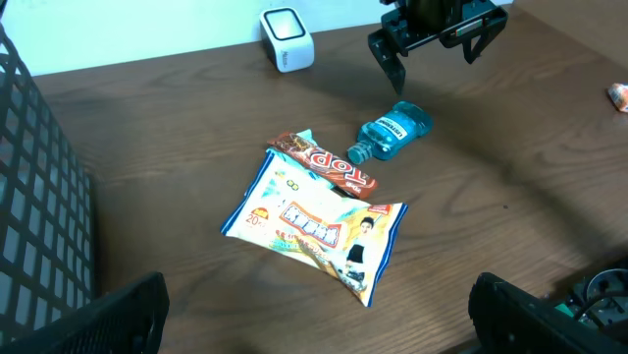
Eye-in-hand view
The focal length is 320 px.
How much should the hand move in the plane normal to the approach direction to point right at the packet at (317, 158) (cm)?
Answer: Move the gripper 0.1 centimetres to the right and 11.6 centimetres down.
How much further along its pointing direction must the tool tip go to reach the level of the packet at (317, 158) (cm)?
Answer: 37.7 centimetres along the approach axis.
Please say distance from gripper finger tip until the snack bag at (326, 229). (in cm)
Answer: 32.8 centimetres from the fingertips.
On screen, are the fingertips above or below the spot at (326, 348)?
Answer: The fingertips appear above the spot at (326, 348) in the picture.
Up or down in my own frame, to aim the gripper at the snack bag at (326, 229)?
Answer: Move the gripper down.
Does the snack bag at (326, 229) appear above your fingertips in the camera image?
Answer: Yes.
